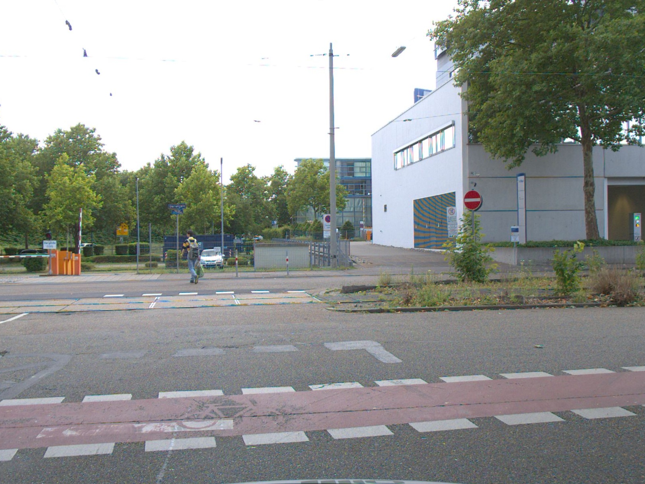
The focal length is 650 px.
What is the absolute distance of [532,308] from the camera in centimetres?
1335

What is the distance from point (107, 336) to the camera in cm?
1017

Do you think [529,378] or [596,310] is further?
[596,310]

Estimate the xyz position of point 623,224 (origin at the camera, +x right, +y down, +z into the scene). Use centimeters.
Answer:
(2323, -133, 5040)

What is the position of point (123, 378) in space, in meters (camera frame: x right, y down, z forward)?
(-2.16, 1.41, 7.06)

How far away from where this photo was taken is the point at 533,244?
3108 centimetres

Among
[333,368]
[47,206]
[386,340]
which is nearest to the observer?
[333,368]

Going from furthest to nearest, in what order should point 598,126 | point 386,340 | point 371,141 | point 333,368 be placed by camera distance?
point 371,141, point 598,126, point 386,340, point 333,368

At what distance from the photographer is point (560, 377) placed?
687cm

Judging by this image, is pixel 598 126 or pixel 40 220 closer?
pixel 598 126

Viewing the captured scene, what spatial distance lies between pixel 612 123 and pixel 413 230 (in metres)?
18.0

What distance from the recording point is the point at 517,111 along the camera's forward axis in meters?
28.1

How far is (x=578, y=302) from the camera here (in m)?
13.7

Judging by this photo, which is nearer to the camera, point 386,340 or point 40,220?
point 386,340

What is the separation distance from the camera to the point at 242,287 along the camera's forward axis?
66.7 feet

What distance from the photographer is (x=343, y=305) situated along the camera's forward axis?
587 inches

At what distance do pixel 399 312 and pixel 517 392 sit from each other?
6.71m

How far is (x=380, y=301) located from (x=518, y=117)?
15.8 m

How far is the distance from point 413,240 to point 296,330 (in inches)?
1497

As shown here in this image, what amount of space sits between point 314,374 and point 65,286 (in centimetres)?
1802

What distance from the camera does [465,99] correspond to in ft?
113

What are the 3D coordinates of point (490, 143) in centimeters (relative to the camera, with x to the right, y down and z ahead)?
(779, -433, 3022)

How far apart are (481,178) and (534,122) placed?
320 inches
